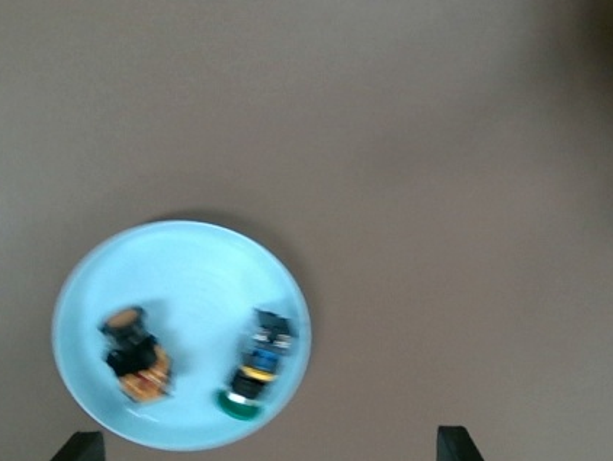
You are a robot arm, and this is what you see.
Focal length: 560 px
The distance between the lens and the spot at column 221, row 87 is 40cm.
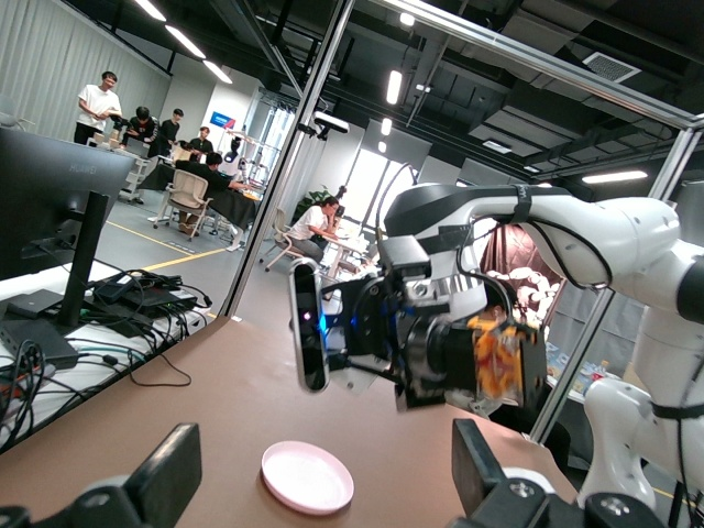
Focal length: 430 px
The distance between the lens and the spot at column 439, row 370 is 32cm.
